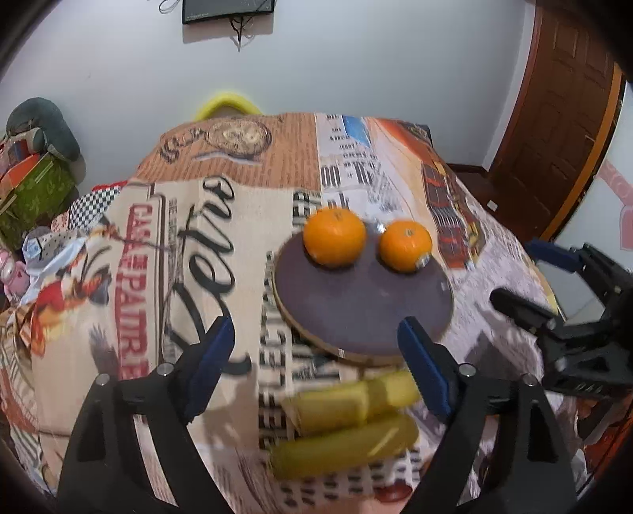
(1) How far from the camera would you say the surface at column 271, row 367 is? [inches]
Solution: 7.4 inches
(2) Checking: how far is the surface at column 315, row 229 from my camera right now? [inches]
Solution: 9.8 inches
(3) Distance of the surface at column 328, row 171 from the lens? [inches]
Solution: 15.5 inches
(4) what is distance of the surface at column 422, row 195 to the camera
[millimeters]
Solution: 369 millimeters
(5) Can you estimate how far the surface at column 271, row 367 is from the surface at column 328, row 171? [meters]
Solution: 0.320 meters
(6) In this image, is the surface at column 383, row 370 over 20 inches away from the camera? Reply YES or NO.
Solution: NO
